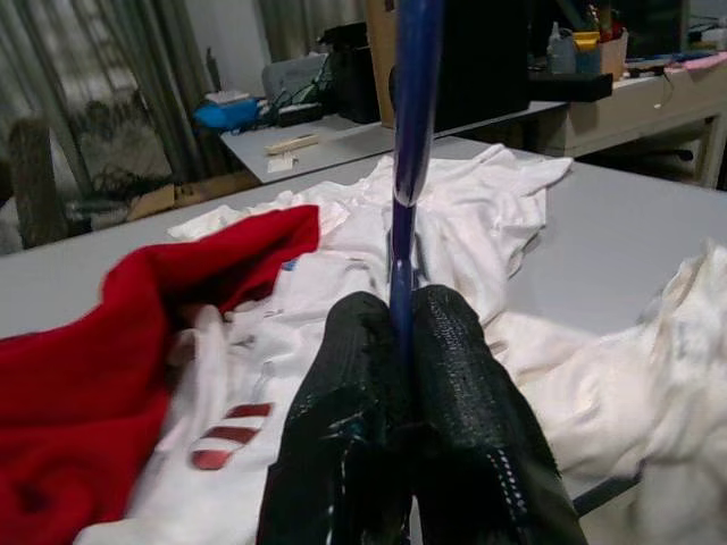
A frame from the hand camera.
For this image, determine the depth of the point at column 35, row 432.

23.3 cm

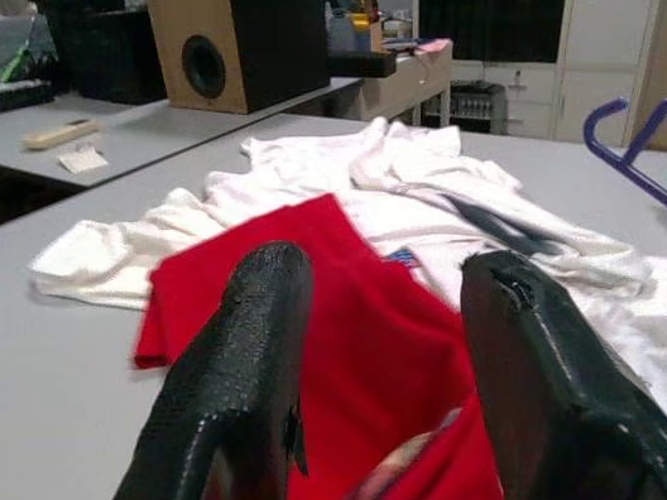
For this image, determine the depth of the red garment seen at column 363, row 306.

24.2 cm

